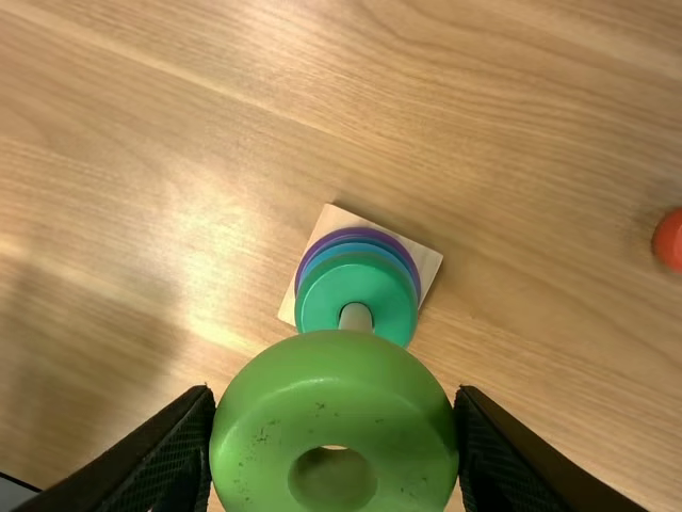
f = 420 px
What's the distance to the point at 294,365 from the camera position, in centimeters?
8.2 centimeters
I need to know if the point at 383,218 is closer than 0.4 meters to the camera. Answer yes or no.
yes
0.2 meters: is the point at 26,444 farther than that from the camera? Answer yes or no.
yes
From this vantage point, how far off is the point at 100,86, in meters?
0.285 meters
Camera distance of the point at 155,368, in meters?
0.309 meters
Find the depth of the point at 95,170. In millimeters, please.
293 millimeters
